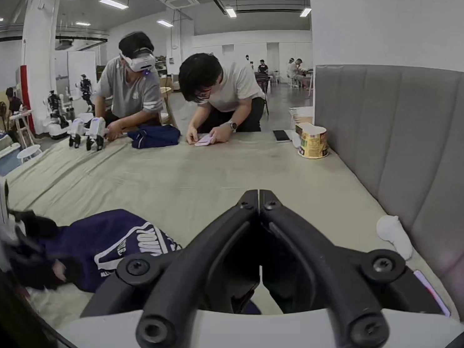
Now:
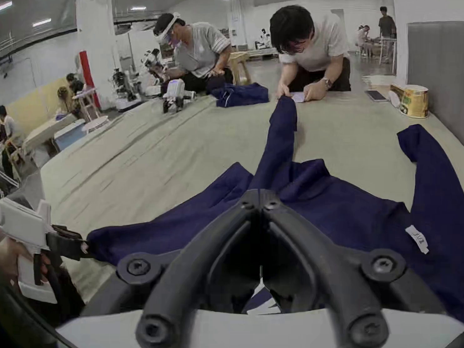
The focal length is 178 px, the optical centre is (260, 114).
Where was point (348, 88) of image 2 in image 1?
[257, 128]
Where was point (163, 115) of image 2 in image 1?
[86, 153]
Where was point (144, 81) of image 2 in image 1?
[77, 107]
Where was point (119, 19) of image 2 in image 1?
[62, 33]
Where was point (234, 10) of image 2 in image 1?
[173, 38]
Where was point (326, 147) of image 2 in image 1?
[212, 193]
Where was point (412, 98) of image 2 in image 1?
[308, 141]
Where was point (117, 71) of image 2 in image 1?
[52, 93]
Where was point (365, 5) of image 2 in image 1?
[300, 39]
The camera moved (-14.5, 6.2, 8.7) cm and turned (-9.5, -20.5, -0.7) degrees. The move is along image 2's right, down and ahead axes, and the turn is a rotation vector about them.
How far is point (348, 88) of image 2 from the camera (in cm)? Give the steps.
In image 1: (257, 128)
Lens distortion: too large to triangulate
Depth ≈ 103.2 cm
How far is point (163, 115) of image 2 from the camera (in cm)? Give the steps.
In image 1: (86, 153)
Lens distortion: too large to triangulate
Depth ≈ 91.9 cm
